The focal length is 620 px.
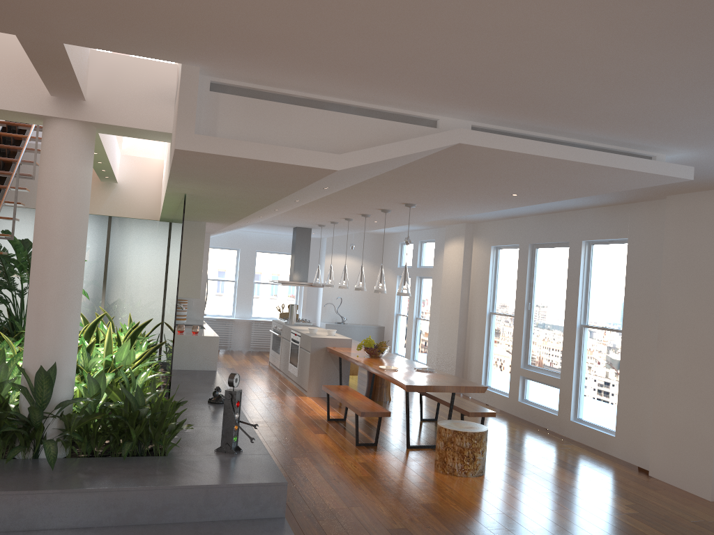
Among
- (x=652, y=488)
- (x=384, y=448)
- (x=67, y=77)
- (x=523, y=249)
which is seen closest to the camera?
(x=67, y=77)

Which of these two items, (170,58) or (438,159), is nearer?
(170,58)

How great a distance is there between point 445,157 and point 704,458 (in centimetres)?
364

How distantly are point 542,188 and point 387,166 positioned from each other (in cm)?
160

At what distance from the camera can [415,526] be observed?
14.0 feet

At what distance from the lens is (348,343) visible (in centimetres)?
878

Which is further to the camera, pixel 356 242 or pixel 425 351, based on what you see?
pixel 356 242

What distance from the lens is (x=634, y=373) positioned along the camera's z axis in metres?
6.40

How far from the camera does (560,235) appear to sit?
7.71 m

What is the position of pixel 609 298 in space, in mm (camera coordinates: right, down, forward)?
(2850, 351, 6992)

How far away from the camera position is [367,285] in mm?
13461

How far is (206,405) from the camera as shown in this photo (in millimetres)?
5876

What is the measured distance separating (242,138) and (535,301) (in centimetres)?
583

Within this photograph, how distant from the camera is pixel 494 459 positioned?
20.0ft

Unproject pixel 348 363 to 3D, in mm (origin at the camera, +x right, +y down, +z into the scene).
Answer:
(-114, 1361, 8777)

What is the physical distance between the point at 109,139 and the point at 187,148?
3518 millimetres

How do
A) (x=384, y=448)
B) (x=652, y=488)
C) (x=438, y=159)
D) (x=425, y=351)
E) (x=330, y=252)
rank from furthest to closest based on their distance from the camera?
(x=330, y=252) > (x=425, y=351) > (x=384, y=448) > (x=652, y=488) > (x=438, y=159)

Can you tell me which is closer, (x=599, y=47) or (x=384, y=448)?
(x=599, y=47)

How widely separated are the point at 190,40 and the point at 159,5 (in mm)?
362

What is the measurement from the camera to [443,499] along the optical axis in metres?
4.84

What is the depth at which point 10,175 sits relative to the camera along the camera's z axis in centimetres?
638

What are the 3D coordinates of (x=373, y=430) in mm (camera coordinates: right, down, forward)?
(184, 1830, 6949)

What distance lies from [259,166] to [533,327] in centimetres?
574
